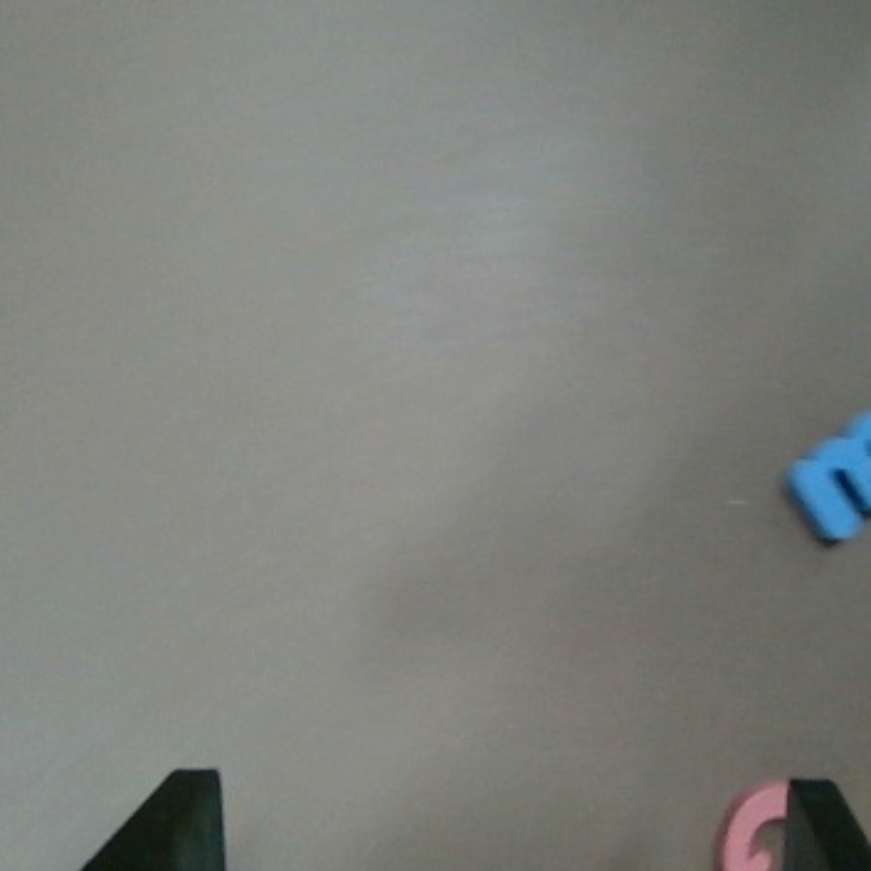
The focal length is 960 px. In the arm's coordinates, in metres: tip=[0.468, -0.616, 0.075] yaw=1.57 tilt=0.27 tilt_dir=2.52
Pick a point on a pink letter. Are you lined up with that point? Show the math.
Pink letter: at (753, 854)
Going straight down, the gripper lands at: (476, 750)
Error right in the picture ≈ 0.071 m
Error up in the picture ≈ -0.029 m
Picture right, in the arm's axes = (cos(yaw), sin(yaw)) = (cos(1.57), sin(1.57)) = (0.001, 1.000)
Picture up, in the arm's axes = (-sin(yaw), cos(yaw)) = (-1.000, 0.001)
Move = error right * picture right + error up * picture up = 0.071 * (0.001, 1.000) + (-0.029) * (-1.000, 0.001) = (0.029, 0.071) m
New position = tip + move = (0.468, -0.616) + (0.029, 0.071) = (0.497, -0.545) m
Length of the move = sqrt(0.029^2 + 0.071^2) = 0.077 m
Lined up (within 0.02 m)? 0.077 >= 0.02, so no
